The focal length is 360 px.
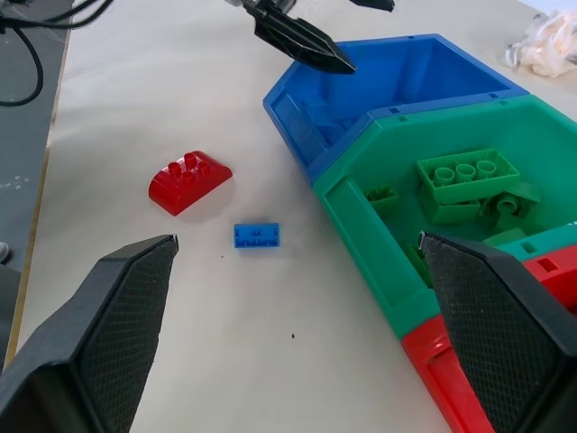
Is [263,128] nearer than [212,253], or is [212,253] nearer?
[212,253]

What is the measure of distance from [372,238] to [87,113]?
0.303 meters

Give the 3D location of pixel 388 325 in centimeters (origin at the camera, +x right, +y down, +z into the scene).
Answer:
(6.2, 6.5, 21.3)

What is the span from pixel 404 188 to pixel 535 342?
215 millimetres

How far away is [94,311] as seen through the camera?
6.0 centimetres

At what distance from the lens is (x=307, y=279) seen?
0.234 metres

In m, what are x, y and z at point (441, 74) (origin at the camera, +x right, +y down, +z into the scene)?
(0.143, -0.130, 0.322)

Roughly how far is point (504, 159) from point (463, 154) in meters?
0.026

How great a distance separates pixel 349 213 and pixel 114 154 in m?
0.211

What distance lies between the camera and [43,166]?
29.1 cm

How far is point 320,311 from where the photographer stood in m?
0.219

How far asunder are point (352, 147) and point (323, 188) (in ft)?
0.109

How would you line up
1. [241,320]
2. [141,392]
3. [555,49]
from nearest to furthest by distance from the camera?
[141,392] < [241,320] < [555,49]

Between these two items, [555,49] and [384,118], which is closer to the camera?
[384,118]

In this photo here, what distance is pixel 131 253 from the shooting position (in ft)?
0.250

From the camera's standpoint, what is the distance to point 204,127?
338mm

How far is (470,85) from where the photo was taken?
0.972 ft

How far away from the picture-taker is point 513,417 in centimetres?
6.4

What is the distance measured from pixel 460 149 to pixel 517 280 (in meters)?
0.218

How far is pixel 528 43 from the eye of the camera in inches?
17.66

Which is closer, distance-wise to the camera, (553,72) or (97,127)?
(97,127)

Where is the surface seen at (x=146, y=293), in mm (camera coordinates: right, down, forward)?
(-30, 17, 78)

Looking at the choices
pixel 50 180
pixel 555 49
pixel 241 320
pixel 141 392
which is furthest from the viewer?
pixel 555 49
